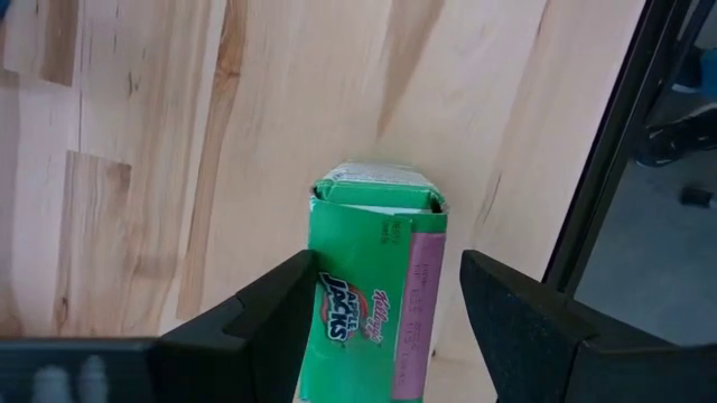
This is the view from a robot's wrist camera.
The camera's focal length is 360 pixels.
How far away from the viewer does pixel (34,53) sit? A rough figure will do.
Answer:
about 0.22 meters
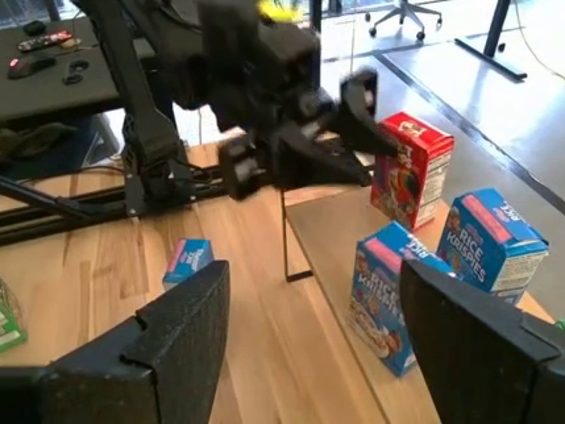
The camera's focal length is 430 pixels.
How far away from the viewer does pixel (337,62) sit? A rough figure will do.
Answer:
about 3.25 meters
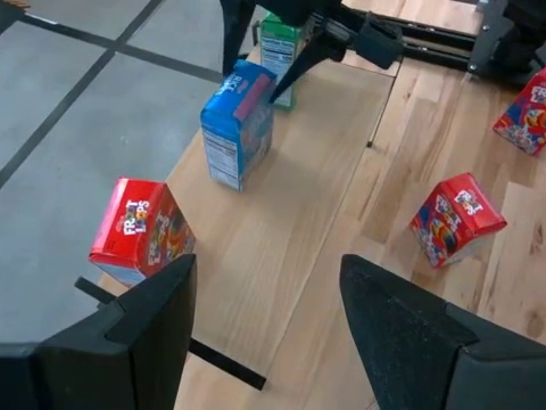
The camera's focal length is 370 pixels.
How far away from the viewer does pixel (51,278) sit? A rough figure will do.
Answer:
about 1.42 meters
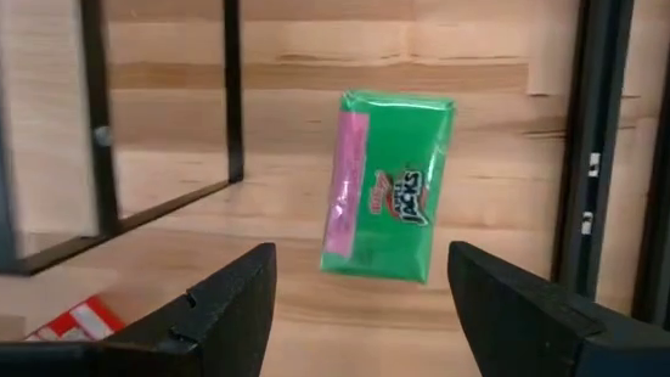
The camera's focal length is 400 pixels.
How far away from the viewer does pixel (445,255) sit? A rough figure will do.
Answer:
about 0.28 meters
